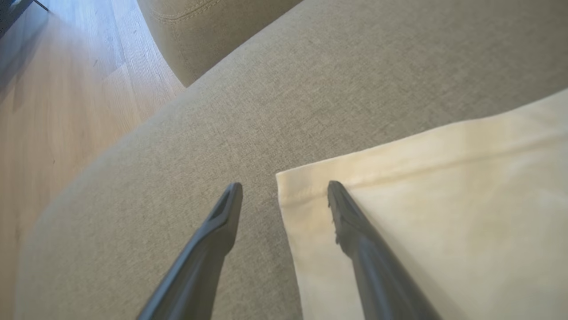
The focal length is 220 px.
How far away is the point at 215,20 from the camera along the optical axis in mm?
292

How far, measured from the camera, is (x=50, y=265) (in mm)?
177

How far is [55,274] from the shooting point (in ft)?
0.558

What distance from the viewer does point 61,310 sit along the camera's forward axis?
15.7cm

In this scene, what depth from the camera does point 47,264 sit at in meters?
0.179

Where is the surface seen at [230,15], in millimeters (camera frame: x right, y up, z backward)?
(-72, 186, -289)

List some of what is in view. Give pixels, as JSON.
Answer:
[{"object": "white sleeve", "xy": [443, 213]}]

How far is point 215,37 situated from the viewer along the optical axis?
0.306 meters

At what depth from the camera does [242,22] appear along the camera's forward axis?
296 millimetres

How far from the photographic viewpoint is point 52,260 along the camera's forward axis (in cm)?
17.8
